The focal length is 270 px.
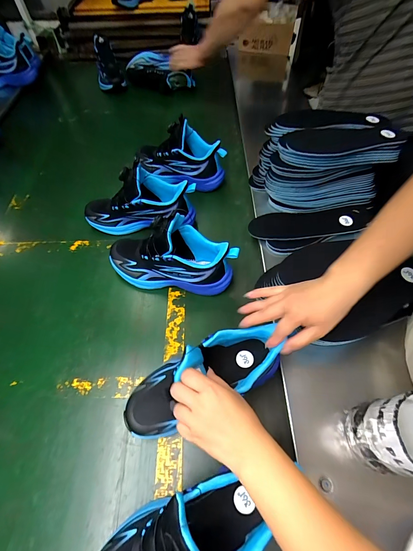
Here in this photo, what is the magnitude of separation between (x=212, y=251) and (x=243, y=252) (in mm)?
123

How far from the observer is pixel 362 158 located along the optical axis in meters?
0.52

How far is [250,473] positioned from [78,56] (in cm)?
147.2

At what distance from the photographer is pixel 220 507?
13.00 inches

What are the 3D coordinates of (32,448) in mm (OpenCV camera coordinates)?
(-255, 254, 393)

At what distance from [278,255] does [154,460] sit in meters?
0.42

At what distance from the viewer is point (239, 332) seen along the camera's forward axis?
389mm

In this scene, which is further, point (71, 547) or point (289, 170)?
point (289, 170)

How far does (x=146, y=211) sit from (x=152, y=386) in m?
0.34

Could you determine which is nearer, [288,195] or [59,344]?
[59,344]

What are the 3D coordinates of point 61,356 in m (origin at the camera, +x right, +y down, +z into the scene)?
(-0.252, 0.141, 0.469)

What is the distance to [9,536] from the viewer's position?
342 millimetres

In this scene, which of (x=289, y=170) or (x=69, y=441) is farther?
(x=289, y=170)

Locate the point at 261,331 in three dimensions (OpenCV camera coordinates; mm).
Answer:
(79, 81, 388)

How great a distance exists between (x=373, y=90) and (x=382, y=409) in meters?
0.72

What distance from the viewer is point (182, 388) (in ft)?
0.99

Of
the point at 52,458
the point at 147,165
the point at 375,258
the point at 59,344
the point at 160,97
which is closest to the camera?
the point at 375,258

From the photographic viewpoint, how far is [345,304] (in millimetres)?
318

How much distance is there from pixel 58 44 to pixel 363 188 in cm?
134.7

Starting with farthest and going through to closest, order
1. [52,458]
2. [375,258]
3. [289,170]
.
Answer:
[289,170]
[52,458]
[375,258]

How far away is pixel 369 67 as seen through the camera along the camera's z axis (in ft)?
2.06

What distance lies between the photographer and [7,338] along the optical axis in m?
0.49

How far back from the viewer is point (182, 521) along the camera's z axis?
24.1 centimetres
